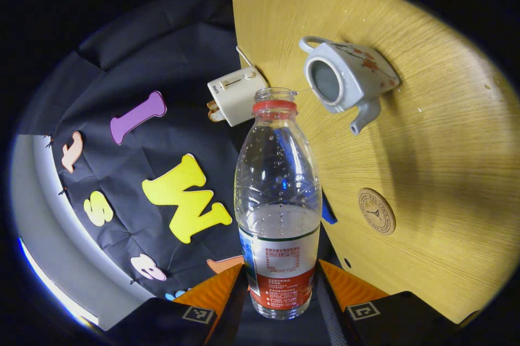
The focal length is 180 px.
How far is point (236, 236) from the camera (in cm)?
70.2
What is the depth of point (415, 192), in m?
0.191
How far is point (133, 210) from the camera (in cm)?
61.9
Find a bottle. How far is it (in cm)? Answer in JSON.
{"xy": [276, 184], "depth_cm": 9.6}
